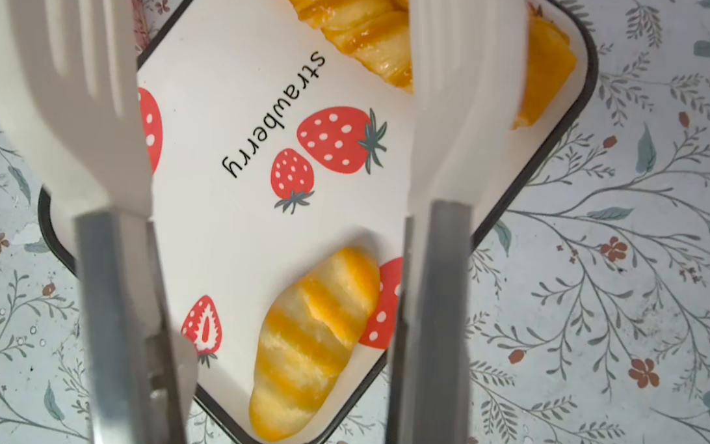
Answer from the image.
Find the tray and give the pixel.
<241, 118>

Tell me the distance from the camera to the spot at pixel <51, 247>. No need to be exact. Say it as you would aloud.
twenty-nine centimetres

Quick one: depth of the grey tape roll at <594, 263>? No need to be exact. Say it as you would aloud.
grey tape roll not visible

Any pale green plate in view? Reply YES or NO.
NO

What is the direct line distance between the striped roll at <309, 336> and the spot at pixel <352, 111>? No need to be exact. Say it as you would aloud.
fifteen centimetres

